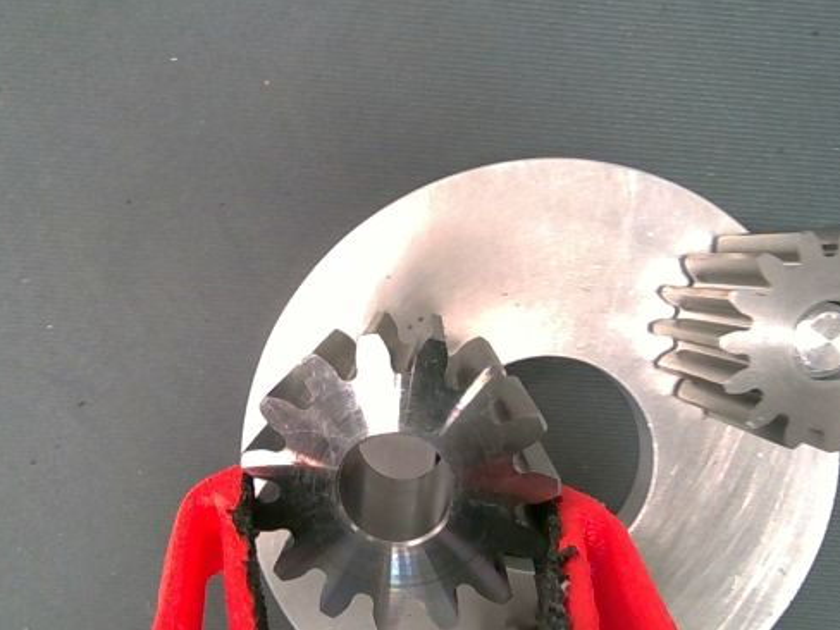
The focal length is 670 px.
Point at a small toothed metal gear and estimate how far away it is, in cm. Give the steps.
Pixel: (389, 520)
Edges: (357, 340), (449, 625)
Span in the image = sqrt((449 - 357)^2 + (625 - 340)^2) = 299 px
Physical span: about 4.0 cm
Distance from the camera = focal length * physical span / span in the image = 670 * 4.0 / 299 = 9.0 cm
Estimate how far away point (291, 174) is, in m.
0.148
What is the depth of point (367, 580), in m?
0.089
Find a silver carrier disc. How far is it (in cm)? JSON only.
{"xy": [539, 259], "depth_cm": 13.9}
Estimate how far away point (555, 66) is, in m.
0.147
